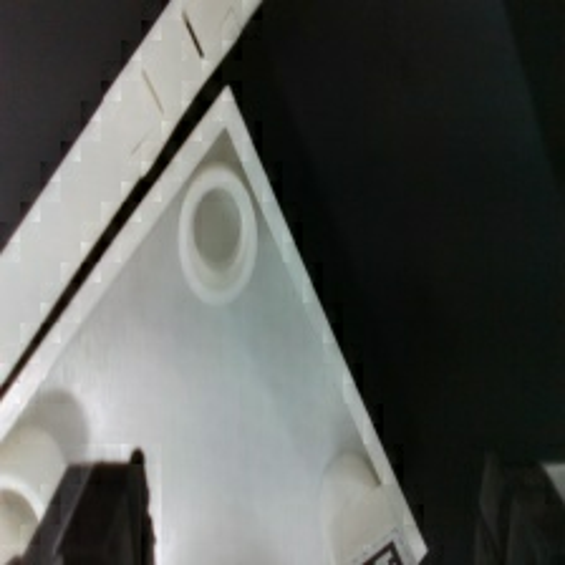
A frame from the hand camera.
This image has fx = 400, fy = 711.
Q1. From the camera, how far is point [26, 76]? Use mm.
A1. 173

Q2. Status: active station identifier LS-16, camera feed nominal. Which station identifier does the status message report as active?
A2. The active station identifier is LS-16.

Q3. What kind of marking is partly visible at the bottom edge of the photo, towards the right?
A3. A black-and-white square pattern

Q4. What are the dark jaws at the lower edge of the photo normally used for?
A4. They are normally used for gripping and holding objects.

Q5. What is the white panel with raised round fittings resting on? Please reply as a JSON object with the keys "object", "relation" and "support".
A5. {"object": "white panel", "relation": "on", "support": "black surface"}

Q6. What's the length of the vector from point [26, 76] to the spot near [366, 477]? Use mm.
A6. 190

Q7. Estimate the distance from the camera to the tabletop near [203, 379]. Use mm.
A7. 203

